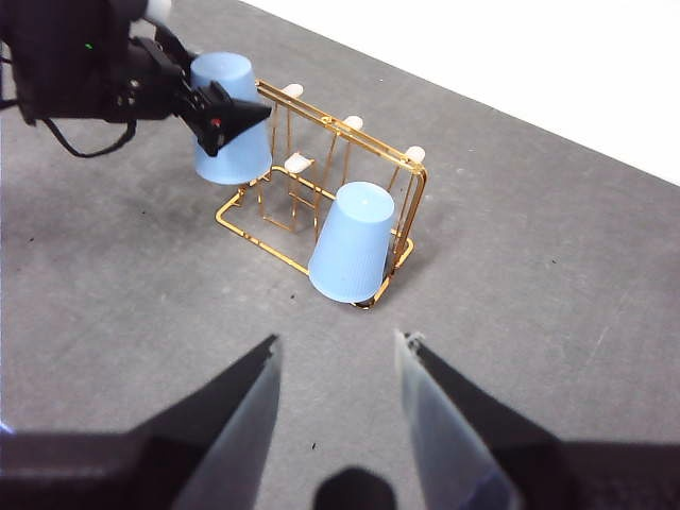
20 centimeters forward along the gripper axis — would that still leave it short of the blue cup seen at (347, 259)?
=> yes
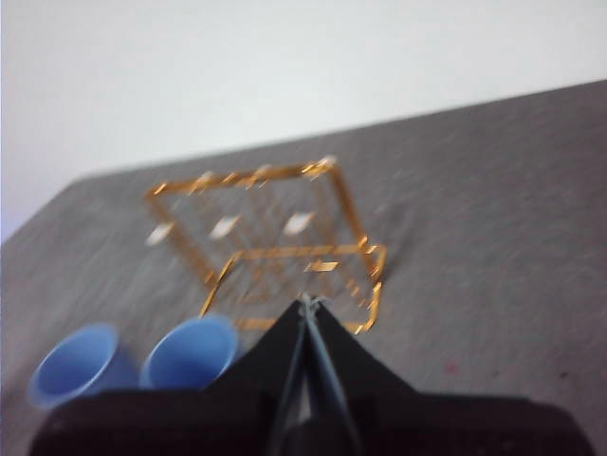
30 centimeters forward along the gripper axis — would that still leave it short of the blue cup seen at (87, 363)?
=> no
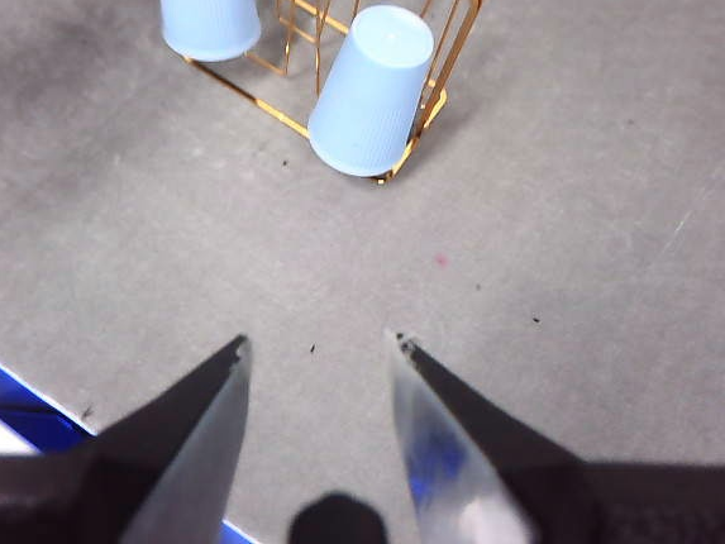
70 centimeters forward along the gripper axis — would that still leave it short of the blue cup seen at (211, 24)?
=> no
